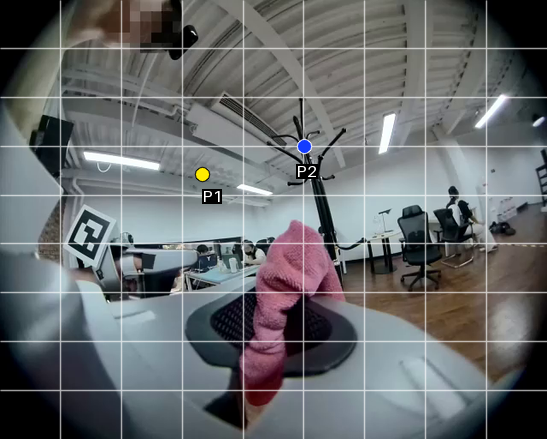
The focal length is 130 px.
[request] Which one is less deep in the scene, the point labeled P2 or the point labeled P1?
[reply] the point labeled P2
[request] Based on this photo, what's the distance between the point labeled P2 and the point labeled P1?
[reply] approximately 3.15 m
